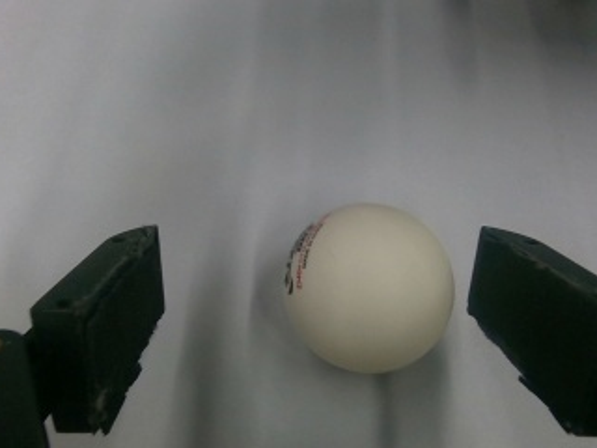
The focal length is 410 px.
Prompt: Estimate the camera's range to the white ball @ [370, 288]. Give it in millimetres. Digits only.
Response: 83

Prompt: Estimate the camera's range to the surface at [107, 56]. Give it in millimetres. Digits only.
Response: 152

Prompt: Estimate the camera's range to the surface at [286, 178]. Give it in millimetres. Digits only.
Response: 135

Prompt: Estimate the camera's range to the surface at [105, 221]. Give it in millimetres. Digits only.
Response: 127

Prompt: Estimate the camera's range to the surface at [547, 256]. Give it in millimetres. Digits only.
Response: 77

Prompt: Estimate the camera's range to the surface at [194, 185]. Give it in millimetres. Digits only.
Response: 133

